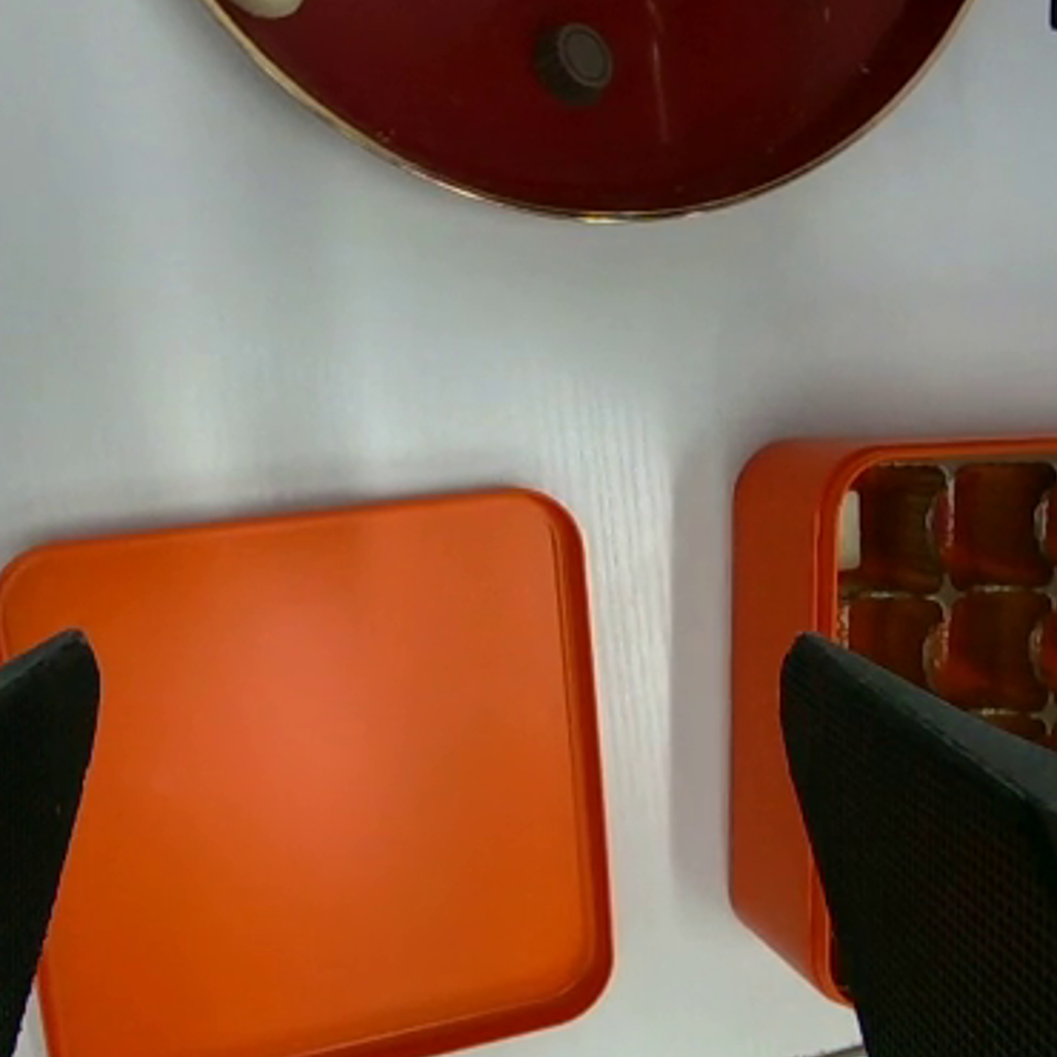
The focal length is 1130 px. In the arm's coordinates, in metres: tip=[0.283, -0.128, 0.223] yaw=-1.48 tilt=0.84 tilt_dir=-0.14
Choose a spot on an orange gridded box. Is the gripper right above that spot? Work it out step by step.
Orange gridded box: pixel (769, 575)
Going straight down, the gripper lands at: (274, 541)
Gap right in the picture: about 0.160 m
Gap up in the picture: about -0.013 m
Picture right, in the arm's axes = (cos(yaw), sin(yaw)) = (cos(-1.48), sin(-1.48)) = (0.091, -0.996)
Picture up, in the arm's axes = (-sin(yaw), cos(yaw)) = (0.996, 0.091)
Move = gap right * picture right + gap up * picture up = 0.160 * (0.091, -0.996) + (-0.013) * (0.996, 0.091) = (0.002, -0.161) m
Target = tip + move = (0.283, -0.128) + (0.002, -0.161) = (0.285, -0.289) m
Length of the move = sqrt(0.002^2 + (-0.161)^2) = 0.161 m
Lined up (within 0.02 m)? 0.161 >= 0.02, so no
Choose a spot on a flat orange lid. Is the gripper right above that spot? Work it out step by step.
Flat orange lid: pixel (304, 789)
Going straight down, the gripper lands at: (274, 541)
Gap right in the picture: about 0.010 m
Gap up in the picture: about -0.081 m
Picture right, in the arm's axes = (cos(yaw), sin(yaw)) = (cos(-1.48), sin(-1.48)) = (0.091, -0.996)
Picture up, in the arm's axes = (-sin(yaw), cos(yaw)) = (0.996, 0.091)
Move = gap right * picture right + gap up * picture up = 0.010 * (0.091, -0.996) + (-0.081) * (0.996, 0.091) = (-0.080, -0.017) m
Target = tip + move = (0.283, -0.128) + (-0.080, -0.017) = (0.203, -0.145) m
Length of the move = sqrt((-0.080)^2 + (-0.017)^2) = 0.082 m
Lined up (within 0.02 m)? 0.082 >= 0.02, so no
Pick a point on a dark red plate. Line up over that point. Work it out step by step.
Dark red plate: pixel (692, 115)
Going straight down, the gripper lands at: (274, 541)
Gap right in the picture: about 0.135 m
Gap up in the picture: about 0.137 m
Picture right, in the arm's axes = (cos(yaw), sin(yaw)) = (cos(-1.48), sin(-1.48)) = (0.091, -0.996)
Picture up, in the arm's axes = (-sin(yaw), cos(yaw)) = (0.996, 0.091)
Move = gap right * picture right + gap up * picture up = 0.135 * (0.091, -0.996) + 0.137 * (0.996, 0.091) = (0.149, -0.122) m
Target = tip + move = (0.283, -0.128) + (0.149, -0.122) = (0.432, -0.250) m
Length of the move = sqrt(0.149^2 + (-0.122)^2) = 0.193 m
Lined up before the move (within 0.02 m)? 0.193 >= 0.02, so no
